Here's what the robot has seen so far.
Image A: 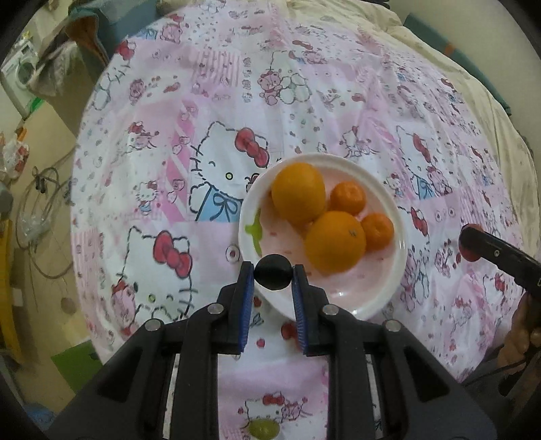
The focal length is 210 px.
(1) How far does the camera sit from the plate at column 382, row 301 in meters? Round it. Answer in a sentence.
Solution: The camera sees the plate at column 382, row 301 at a depth of 0.19 m.
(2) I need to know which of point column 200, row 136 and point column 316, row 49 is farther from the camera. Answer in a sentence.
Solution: In terms of distance to the camera, between point column 200, row 136 and point column 316, row 49 the larger belongs to point column 316, row 49.
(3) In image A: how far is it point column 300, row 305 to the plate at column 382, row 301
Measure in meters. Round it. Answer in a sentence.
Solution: The segment joining point column 300, row 305 and the plate at column 382, row 301 has a length of 0.16 m.
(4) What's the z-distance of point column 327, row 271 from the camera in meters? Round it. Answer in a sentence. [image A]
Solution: Looking through the camera, point column 327, row 271 is about 0.19 m away.
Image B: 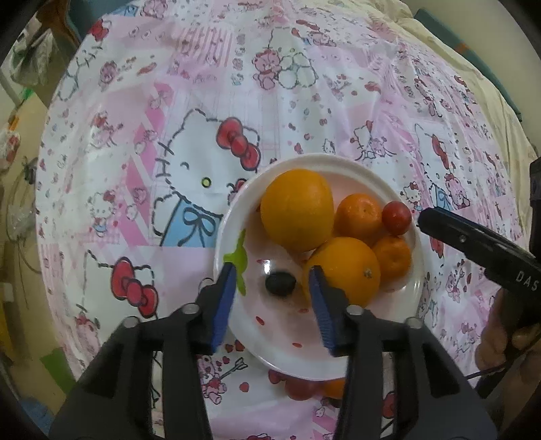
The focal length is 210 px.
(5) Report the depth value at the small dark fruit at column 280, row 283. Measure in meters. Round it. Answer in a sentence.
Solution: Seen from the camera, the small dark fruit at column 280, row 283 lies at a depth of 0.16 m.
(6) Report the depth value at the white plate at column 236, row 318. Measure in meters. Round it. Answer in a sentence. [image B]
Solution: The picture puts the white plate at column 236, row 318 at a depth of 0.13 m.
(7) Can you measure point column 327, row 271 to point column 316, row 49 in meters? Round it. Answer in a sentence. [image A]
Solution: In the real scene, point column 327, row 271 and point column 316, row 49 are separated by 0.46 m, point to point.
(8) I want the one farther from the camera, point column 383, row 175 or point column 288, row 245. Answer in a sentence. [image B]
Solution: Of point column 383, row 175 and point column 288, row 245, the one sitting further away is point column 383, row 175.
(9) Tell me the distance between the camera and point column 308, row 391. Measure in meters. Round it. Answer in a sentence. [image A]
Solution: The z-distance from the camera to point column 308, row 391 is 0.16 m.
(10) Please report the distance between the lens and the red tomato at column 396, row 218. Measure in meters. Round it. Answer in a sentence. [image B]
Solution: The z-distance from the camera to the red tomato at column 396, row 218 is 0.16 m.
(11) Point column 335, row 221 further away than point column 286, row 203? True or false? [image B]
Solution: true
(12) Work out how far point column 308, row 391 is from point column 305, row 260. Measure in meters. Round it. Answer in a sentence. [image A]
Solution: distance from point column 308, row 391 to point column 305, row 260 is roughly 0.15 m
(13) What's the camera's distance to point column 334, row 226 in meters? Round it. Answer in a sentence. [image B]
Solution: Point column 334, row 226 has a depth from the camera of 0.18 m.
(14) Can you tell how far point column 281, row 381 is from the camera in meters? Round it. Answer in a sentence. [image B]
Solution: Looking through the camera, point column 281, row 381 is about 0.14 m away.
